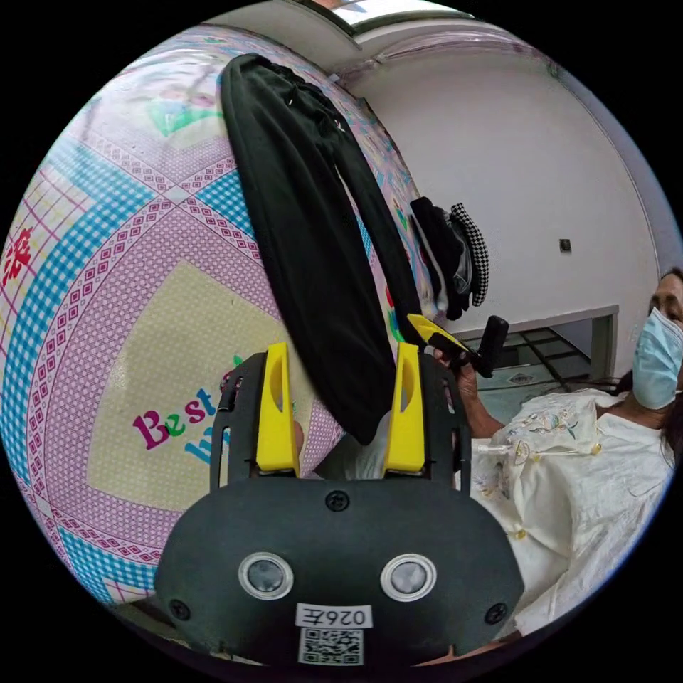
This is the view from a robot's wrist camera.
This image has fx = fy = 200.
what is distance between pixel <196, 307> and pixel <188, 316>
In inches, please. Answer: Roughly 0.4 in.
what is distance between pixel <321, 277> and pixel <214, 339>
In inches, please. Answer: Roughly 5.5 in.
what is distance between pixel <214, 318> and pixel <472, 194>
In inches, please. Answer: Roughly 61.3 in.
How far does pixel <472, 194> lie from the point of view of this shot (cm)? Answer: Roughly 92.9 cm.
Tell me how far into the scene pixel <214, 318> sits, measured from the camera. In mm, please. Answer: Roughly 131 mm.
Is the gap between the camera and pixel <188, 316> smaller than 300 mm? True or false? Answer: True.
